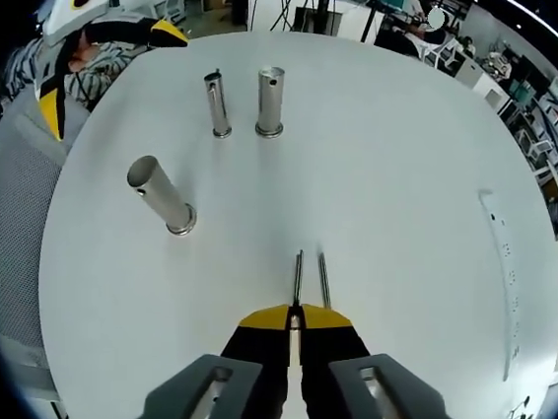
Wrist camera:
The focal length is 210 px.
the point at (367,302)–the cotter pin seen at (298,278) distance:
2.1 inches
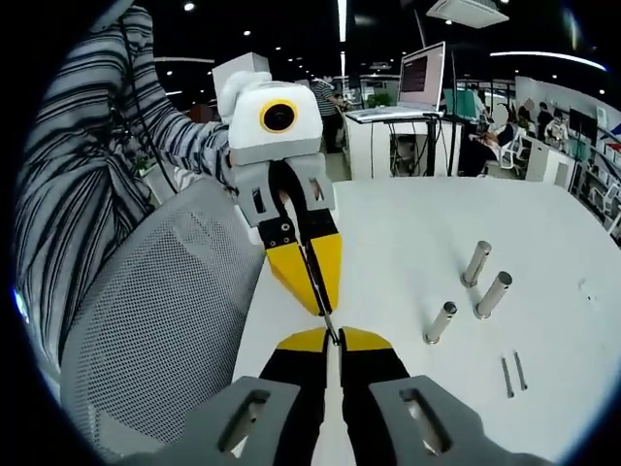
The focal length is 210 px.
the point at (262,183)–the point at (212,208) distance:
7.2 inches
